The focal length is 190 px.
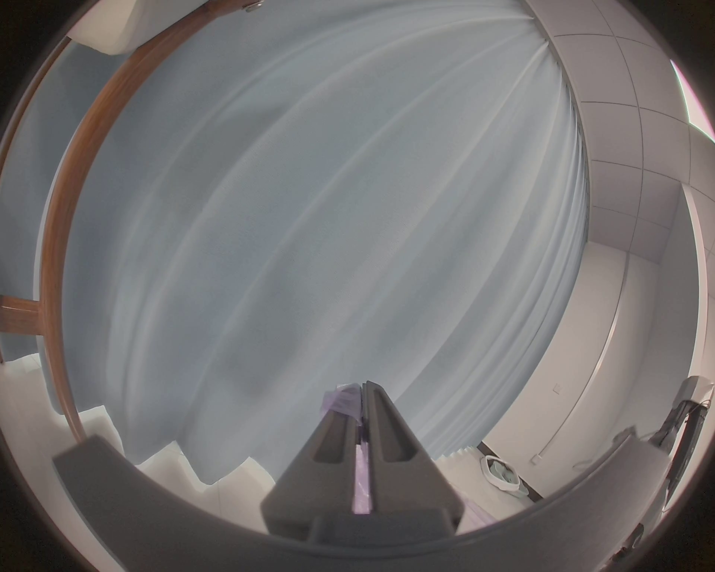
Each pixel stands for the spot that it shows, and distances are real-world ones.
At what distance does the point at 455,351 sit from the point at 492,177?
42.8cm

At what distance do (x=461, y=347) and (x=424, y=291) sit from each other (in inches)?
9.26

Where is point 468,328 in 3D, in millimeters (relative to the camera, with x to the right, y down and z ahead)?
(284, 107, 450)

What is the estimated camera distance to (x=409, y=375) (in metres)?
0.34

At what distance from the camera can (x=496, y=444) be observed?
4.202 ft

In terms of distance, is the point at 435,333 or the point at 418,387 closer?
the point at 435,333

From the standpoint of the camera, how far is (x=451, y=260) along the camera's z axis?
0.34 meters

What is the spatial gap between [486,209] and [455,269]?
157mm

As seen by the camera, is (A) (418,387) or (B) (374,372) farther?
(A) (418,387)

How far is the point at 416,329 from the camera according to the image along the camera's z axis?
336mm

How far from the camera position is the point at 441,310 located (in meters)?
0.33

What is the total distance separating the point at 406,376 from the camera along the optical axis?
335 mm

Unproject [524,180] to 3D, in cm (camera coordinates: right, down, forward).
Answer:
(40.2, -25.7, 34.0)

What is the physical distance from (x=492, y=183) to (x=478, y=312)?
316mm

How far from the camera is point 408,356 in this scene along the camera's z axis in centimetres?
33.5

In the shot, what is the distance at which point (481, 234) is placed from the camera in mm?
340

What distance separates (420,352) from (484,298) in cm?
26.4

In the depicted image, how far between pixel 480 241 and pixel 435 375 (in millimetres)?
340

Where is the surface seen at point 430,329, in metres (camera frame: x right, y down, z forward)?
(0.132, 0.078, 0.334)

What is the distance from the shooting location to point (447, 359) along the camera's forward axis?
0.45m
